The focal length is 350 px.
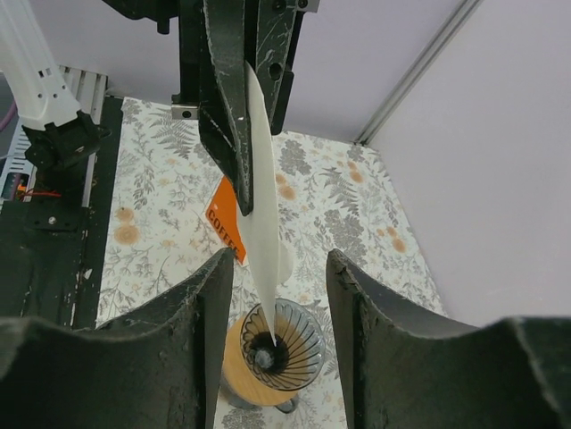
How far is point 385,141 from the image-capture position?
102.6 cm

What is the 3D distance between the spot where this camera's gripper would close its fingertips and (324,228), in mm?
639

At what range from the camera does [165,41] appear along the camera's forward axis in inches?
29.17

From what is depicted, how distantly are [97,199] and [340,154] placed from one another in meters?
0.62

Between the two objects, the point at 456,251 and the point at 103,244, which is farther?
the point at 456,251

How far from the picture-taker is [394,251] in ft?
2.73

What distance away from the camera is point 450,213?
0.81 metres

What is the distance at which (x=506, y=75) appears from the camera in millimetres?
707

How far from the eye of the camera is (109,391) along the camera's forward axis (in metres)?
0.05

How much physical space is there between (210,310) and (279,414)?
0.50 meters

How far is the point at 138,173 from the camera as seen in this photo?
666 millimetres

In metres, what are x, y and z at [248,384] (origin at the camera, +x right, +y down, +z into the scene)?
(-0.043, 0.205, 0.423)

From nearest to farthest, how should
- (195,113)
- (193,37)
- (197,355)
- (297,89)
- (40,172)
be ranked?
(197,355), (193,37), (195,113), (40,172), (297,89)

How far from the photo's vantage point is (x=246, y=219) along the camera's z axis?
0.687 ft

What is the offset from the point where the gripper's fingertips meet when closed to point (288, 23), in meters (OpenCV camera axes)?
(0.005, -0.122, 0.039)

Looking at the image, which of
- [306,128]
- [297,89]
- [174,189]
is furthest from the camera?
[306,128]

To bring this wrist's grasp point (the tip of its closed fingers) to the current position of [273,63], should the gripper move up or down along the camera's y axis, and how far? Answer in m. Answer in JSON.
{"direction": "up", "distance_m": 0.102}

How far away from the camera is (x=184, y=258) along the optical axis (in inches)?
23.84

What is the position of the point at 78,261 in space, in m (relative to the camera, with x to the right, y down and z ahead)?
(-0.314, 0.070, 0.531)

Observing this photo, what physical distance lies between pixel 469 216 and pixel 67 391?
0.84m

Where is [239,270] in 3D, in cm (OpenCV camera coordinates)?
(-8.1, 9.9, 63.7)

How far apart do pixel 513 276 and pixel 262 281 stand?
2.144 ft

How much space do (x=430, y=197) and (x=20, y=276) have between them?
2.739 feet

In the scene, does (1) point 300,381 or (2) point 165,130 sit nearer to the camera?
(1) point 300,381

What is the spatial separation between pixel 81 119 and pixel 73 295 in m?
0.25

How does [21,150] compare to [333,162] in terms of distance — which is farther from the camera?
[333,162]

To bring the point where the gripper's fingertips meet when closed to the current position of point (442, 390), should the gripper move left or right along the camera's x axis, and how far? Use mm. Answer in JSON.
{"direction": "right", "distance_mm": 26}
